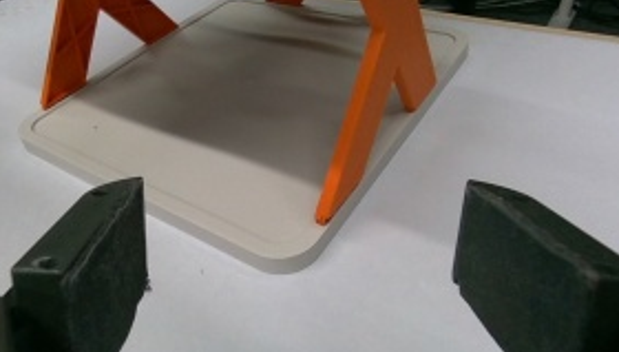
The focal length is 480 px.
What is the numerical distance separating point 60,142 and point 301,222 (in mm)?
181

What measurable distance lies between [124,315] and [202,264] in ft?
0.52

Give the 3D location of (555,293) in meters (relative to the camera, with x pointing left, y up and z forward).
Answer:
(-0.036, -0.017, 0.076)

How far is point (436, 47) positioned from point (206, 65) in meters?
0.18

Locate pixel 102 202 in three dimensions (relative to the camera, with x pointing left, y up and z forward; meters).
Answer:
(0.037, -0.005, 0.083)

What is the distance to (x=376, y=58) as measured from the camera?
8.73 inches

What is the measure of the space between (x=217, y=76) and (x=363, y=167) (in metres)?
0.16

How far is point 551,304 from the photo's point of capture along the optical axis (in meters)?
0.08

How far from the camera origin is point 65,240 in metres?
0.07

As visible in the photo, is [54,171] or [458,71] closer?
[54,171]

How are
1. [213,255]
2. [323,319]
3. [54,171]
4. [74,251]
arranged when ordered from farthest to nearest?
[54,171] > [213,255] > [323,319] > [74,251]

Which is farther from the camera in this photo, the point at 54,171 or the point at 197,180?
the point at 54,171

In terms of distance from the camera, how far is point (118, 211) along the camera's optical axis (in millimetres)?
80

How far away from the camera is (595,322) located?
2.76 inches

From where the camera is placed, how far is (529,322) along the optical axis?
0.08 m

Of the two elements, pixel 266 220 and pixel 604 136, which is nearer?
pixel 266 220

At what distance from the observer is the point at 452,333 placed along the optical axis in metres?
0.21

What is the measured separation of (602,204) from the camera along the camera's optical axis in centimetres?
25.9

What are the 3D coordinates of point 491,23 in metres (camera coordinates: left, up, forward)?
(-0.152, 0.128, 0.422)

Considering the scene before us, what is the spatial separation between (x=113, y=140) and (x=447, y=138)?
0.698 feet

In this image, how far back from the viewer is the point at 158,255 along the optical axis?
0.795 feet

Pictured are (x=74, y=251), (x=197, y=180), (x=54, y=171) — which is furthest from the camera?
(x=54, y=171)

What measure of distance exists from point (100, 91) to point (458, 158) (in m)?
0.26
